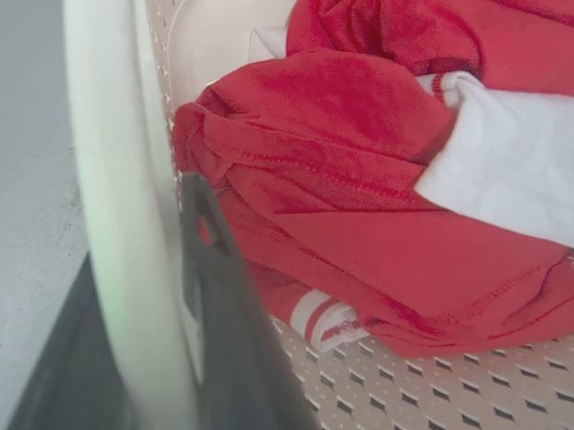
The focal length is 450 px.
Query: I need to know which is nearer the camera, point 453,134 or point 363,305.
Result: point 453,134
Query: Tell me the distance from the camera to point 571,215. A rough figure will do.
Result: 234 mm
Query: How far is point 315,288 from me, looking through this camera? A rough figure will do.
Result: 245 mm
Query: From the camera, how far is point 363,93? A rough figure will do.
Result: 212 mm
Query: How far is point 369,307 from me, looking through this camera? A rough figure will do.
Result: 243 mm
Query: depth of point 429,39
A rough figure will do.
Result: 210 mm
